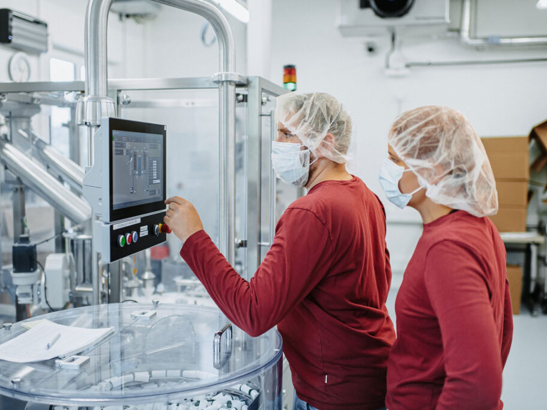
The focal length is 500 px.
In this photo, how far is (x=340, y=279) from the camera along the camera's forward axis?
1148 mm

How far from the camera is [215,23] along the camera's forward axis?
4.42ft

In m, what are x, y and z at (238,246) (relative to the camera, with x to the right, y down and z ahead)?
(-0.12, 0.14, 1.66)

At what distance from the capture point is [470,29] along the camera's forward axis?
179 inches

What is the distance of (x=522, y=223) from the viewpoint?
13.9 ft

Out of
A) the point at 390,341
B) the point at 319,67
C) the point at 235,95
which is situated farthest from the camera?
the point at 319,67

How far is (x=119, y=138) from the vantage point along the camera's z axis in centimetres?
103

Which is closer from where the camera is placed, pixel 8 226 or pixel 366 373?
pixel 366 373

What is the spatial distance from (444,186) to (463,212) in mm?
60

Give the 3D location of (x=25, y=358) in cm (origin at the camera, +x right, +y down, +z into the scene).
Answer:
(-58, 36, 116)

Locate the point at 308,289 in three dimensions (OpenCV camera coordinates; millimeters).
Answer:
(77, 187, 1106)

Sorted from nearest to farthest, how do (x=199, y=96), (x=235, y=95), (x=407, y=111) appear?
(x=407, y=111) → (x=235, y=95) → (x=199, y=96)

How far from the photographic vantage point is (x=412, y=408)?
3.25 feet

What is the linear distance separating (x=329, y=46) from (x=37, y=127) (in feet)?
11.0

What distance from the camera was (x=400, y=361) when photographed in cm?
102

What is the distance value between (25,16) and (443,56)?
3542 millimetres

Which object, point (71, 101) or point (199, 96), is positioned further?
point (199, 96)

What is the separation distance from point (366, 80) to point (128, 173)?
4121mm

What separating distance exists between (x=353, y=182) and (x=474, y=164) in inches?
13.3

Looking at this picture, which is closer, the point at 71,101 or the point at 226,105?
the point at 226,105

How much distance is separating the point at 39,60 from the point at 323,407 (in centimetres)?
350

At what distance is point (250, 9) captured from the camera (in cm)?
242

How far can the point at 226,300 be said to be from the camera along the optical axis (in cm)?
108
